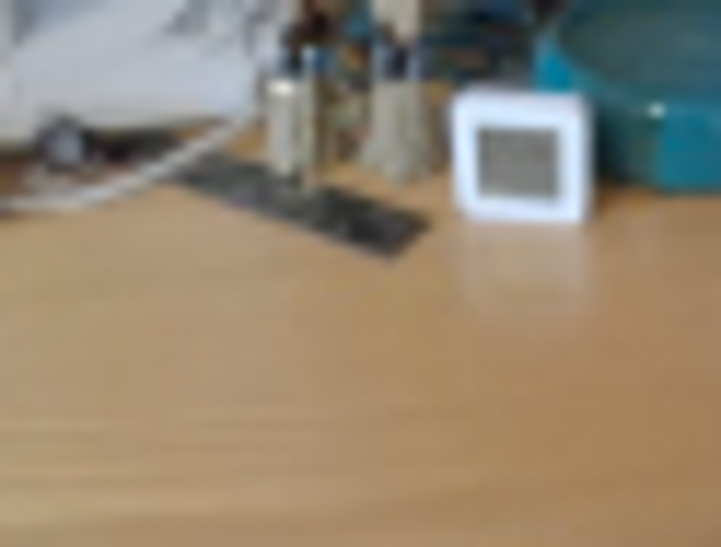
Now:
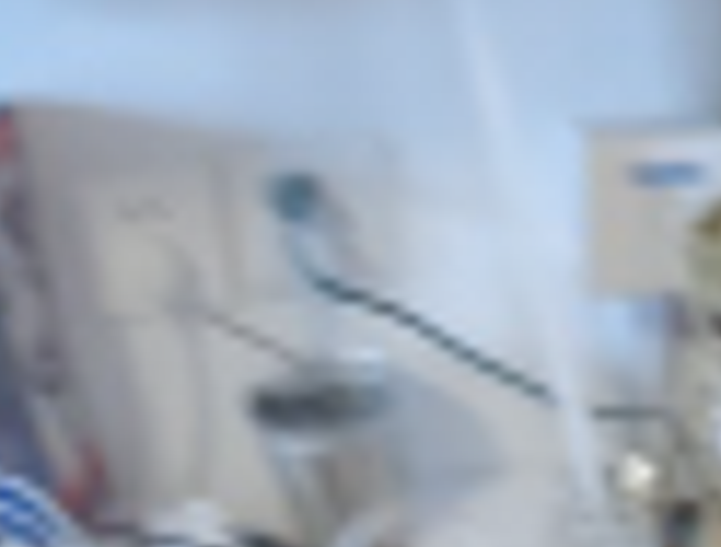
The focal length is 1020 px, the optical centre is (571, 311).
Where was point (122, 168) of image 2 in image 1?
out of view
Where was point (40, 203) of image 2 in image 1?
out of view
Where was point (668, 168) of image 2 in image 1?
out of view
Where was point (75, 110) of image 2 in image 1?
out of view
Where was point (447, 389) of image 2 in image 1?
out of view
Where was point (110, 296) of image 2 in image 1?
out of view
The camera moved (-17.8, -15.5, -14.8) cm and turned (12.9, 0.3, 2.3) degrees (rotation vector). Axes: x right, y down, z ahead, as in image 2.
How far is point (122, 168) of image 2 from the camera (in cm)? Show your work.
Match in image 1: out of view, so can't triangulate
Depth ≈ 52.4 cm
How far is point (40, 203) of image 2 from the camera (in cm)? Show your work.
Match in image 1: out of view, so can't triangulate
Depth ≈ 52.3 cm
